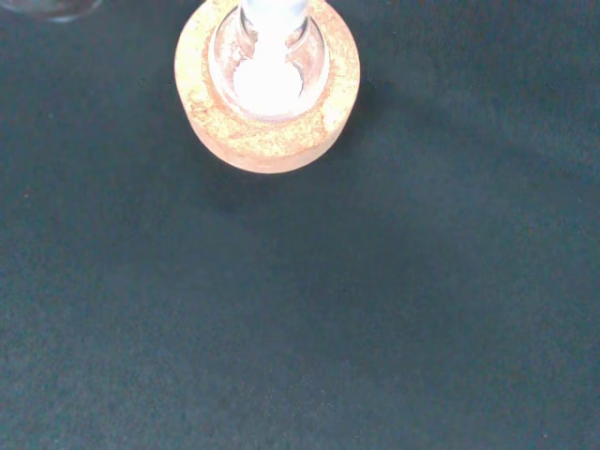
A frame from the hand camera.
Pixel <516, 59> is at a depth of 288 mm.
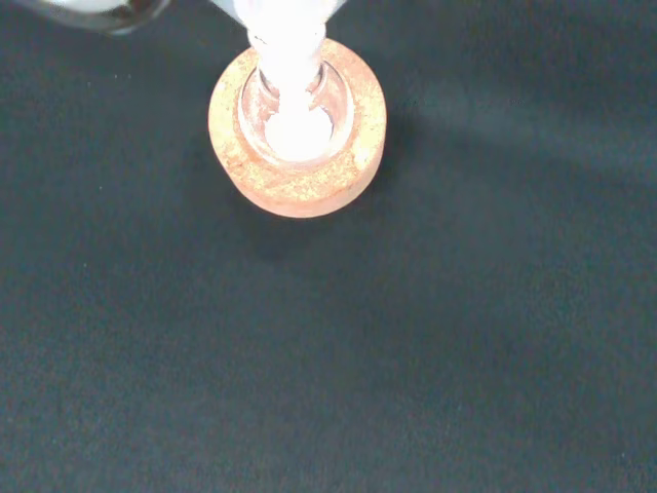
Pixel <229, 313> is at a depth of 291 mm.
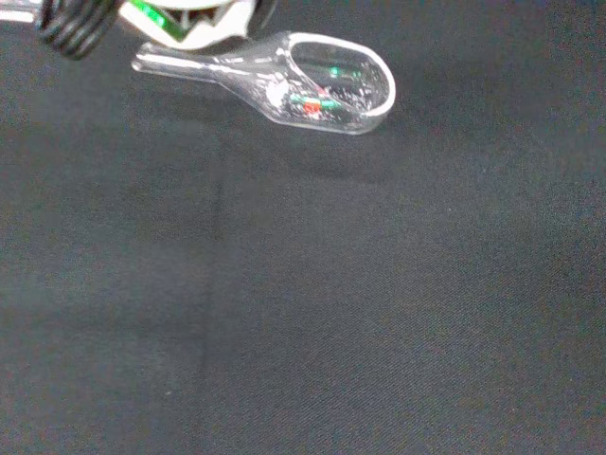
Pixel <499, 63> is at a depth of 271 mm.
